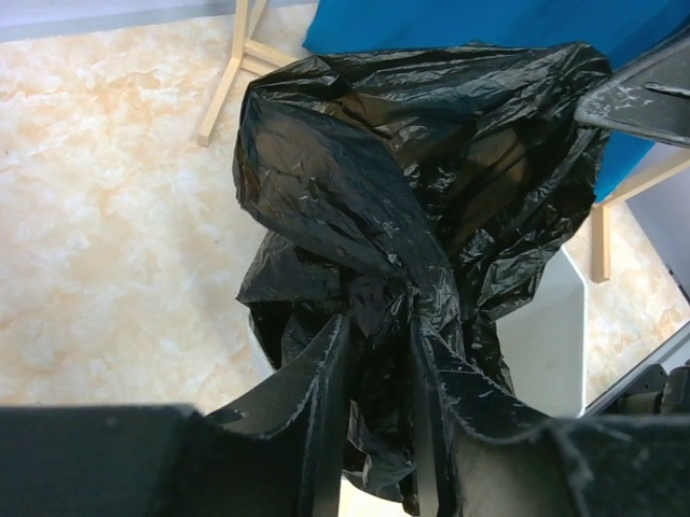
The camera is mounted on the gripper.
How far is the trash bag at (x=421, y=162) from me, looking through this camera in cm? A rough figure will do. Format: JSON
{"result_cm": 20}
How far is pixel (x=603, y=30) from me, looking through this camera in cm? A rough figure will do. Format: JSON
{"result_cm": 37}
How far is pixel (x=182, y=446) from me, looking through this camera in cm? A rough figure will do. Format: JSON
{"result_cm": 4}
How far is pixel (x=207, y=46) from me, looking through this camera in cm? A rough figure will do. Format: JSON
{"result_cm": 62}
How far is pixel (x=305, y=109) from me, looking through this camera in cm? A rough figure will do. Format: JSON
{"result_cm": 19}
